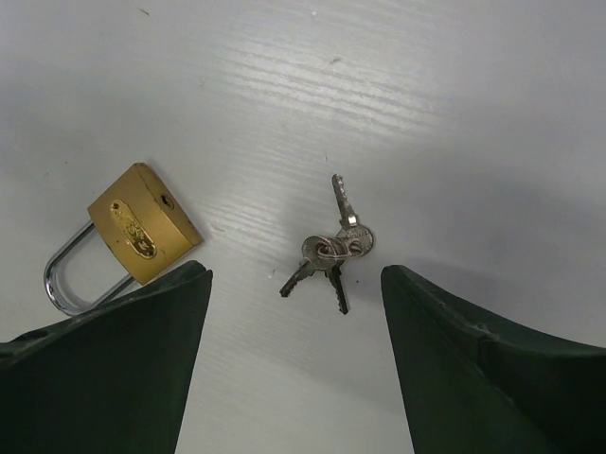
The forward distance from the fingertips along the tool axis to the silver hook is 38 millimetres.
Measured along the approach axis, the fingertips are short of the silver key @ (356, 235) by 37 millimetres.
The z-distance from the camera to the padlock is 205 millimetres.
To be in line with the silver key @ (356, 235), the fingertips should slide 31 millimetres to the right.
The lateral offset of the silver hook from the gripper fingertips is 159 millimetres to the left.
